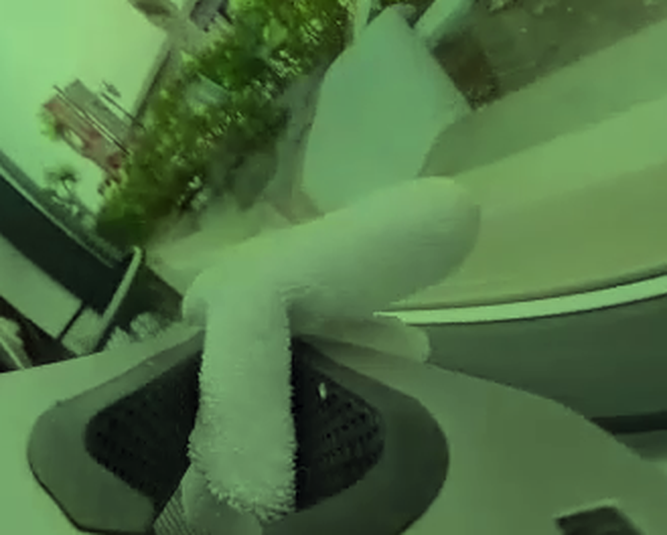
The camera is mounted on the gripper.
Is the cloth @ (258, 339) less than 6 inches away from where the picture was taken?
Yes

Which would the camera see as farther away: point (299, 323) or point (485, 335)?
Point (485, 335)

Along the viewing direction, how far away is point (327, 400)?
Approx. 3.5 inches

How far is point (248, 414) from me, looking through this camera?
Approx. 3.3 inches

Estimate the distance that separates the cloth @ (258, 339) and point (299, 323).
Approx. 0.6 inches

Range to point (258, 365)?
Approx. 3.6 inches

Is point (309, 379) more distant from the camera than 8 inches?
No

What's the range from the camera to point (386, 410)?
Approx. 2.9 inches

